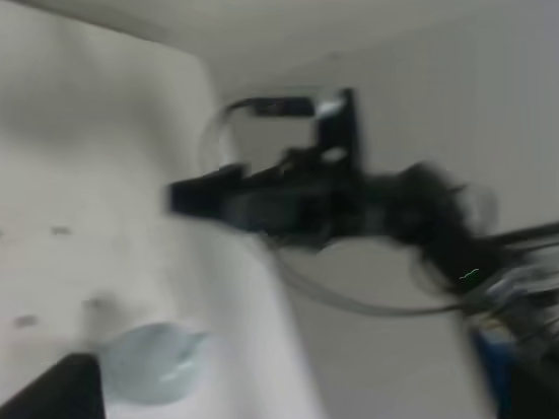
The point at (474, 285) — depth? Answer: 18 inches
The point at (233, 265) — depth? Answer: 31 inches
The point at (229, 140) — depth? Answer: 36 inches
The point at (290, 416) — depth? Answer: 31 inches
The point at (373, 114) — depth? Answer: 40 inches
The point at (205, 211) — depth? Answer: 17 inches
